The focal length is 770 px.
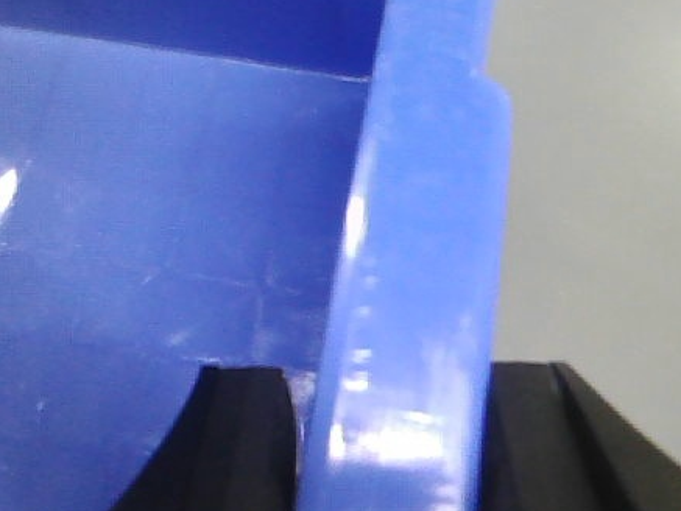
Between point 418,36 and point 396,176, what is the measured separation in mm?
24

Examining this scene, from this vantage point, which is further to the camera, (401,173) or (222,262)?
(222,262)

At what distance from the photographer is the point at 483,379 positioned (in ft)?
0.312

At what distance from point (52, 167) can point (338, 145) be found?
10.8 centimetres

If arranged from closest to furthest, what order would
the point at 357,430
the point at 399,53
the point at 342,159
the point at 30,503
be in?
1. the point at 357,430
2. the point at 399,53
3. the point at 30,503
4. the point at 342,159

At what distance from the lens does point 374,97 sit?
0.109 m

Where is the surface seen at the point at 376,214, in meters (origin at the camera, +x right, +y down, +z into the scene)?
(0.005, -0.005, 0.101)

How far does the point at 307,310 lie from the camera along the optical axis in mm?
273

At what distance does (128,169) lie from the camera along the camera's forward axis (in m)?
0.293

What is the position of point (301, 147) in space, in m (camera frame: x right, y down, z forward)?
(-0.015, -0.041, 0.292)

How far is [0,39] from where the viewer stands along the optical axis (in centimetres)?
30.8

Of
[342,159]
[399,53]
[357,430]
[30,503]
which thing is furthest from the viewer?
[342,159]

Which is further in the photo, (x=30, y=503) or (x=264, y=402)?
(x=30, y=503)

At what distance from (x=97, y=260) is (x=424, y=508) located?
220 mm

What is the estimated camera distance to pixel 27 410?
271 millimetres

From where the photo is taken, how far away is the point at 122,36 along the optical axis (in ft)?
0.987

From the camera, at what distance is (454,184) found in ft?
0.336

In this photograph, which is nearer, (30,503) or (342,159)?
(30,503)

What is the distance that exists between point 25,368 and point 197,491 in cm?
21.1

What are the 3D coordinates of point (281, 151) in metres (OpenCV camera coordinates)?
(-0.023, -0.039, 0.292)

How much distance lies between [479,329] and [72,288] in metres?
0.218

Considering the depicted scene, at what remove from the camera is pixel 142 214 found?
0.289 meters
